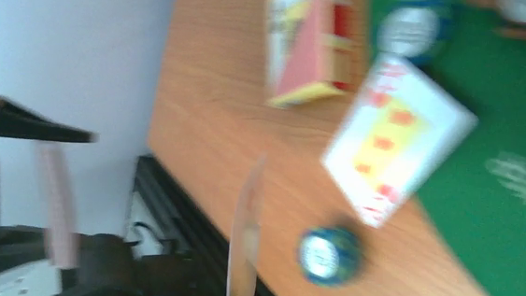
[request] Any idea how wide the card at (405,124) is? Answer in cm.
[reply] approx. 8.9 centimetres
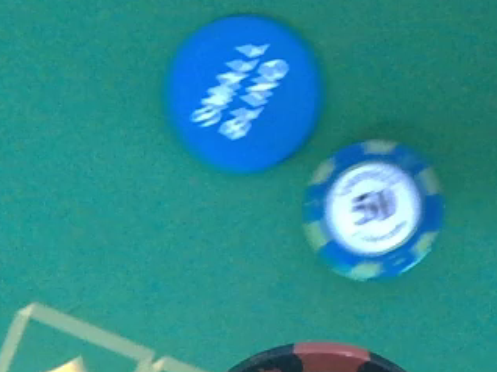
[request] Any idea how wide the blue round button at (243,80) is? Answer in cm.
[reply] approx. 4.8 centimetres
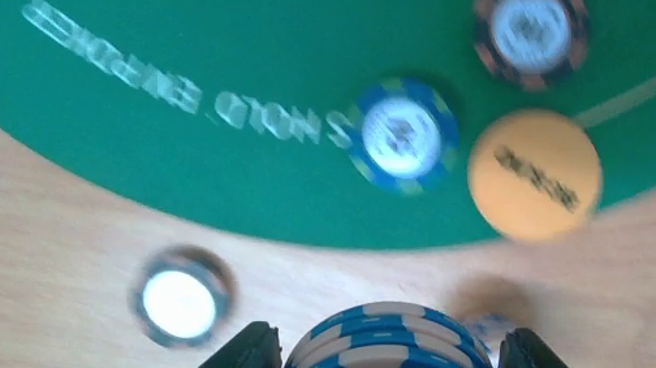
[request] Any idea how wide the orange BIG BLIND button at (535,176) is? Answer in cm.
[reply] approx. 4.9 centimetres
